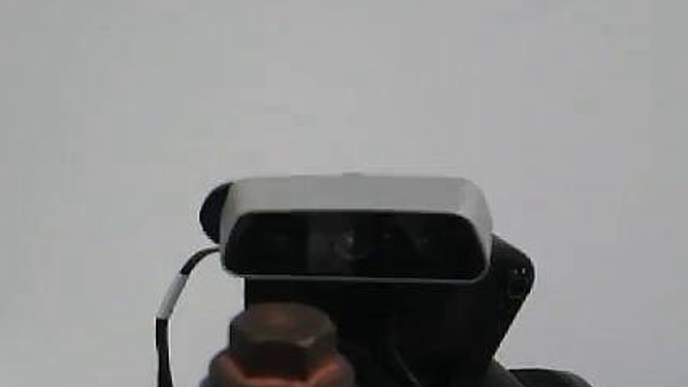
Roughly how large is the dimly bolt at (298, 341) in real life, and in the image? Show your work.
True size: about 1.4 cm
Opposite edges: (229, 341), (336, 341)
Size in the image = 336 - 229 = 107 px
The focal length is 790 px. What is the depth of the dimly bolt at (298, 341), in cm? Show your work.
Depth = focal length * true size / size in the image = 790 * 1.4 / 107 = 10.3 cm
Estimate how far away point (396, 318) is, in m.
0.233
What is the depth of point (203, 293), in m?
0.740
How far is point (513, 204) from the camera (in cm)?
63.3
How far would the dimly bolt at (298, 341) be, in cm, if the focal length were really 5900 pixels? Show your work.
Depth = focal length * true size / size in the image = 5900 * 1.4 / 107 = 77.2 cm
